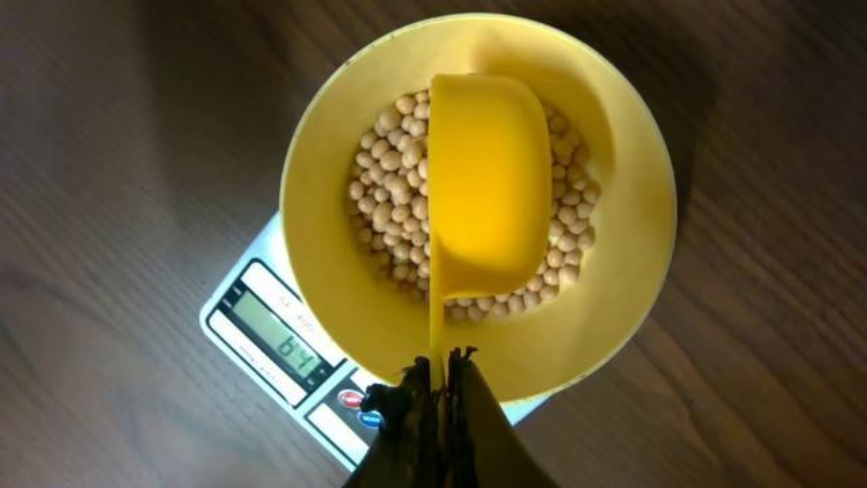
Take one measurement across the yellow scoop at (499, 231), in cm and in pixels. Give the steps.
True span: about 2.9 cm
Edges: (428, 231), (549, 231)
Span in the image = 549 - 428 = 121 px
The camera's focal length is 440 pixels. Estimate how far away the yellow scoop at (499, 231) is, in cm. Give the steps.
Depth = focal length * true span / span in the image = 440 * 2.9 / 121 = 10.5 cm
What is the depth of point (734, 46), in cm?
18.3
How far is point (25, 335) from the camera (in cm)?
27.0
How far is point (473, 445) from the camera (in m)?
0.062
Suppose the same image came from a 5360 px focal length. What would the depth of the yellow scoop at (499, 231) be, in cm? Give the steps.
Depth = focal length * true span / span in the image = 5360 * 2.9 / 121 = 128.5 cm
